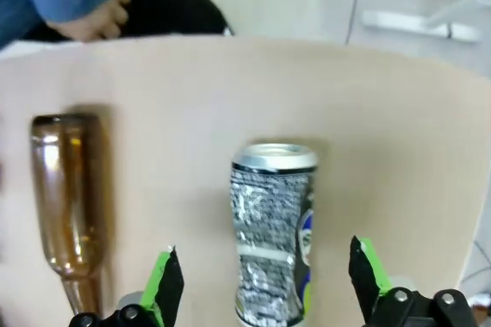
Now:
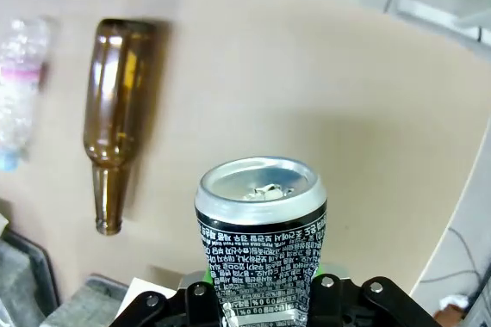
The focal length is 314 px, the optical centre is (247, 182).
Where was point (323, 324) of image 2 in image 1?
on the gripper
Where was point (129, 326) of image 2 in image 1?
on the gripper
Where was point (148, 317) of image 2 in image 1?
on the gripper
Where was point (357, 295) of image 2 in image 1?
on the gripper
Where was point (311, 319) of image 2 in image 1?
on the gripper
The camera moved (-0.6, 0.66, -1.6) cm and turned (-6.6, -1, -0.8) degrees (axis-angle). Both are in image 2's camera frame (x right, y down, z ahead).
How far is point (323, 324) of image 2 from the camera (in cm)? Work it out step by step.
In image 1: it moves with the camera, so can't triangulate
Depth by eye: about 8.8 cm
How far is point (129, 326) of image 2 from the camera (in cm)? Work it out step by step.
In image 1: it moves with the camera, so can't triangulate
Depth by eye: about 9.3 cm
